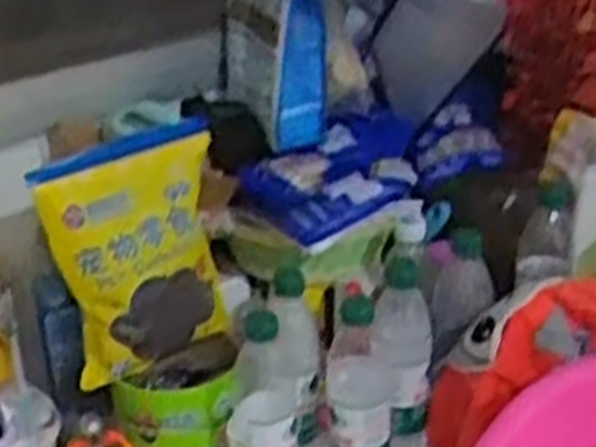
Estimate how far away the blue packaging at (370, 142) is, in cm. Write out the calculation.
Edge pixels: (241, 200), (503, 79)
Real size ≈ 32.7 cm
Size in pixels = √((503 - 241)² + (200 - 79)²) = 289 px
Focal length ≈ 1190 px
Depth = focal length × real size / size in pixels = 1190 × 32.7 / 289 = 134.6 cm
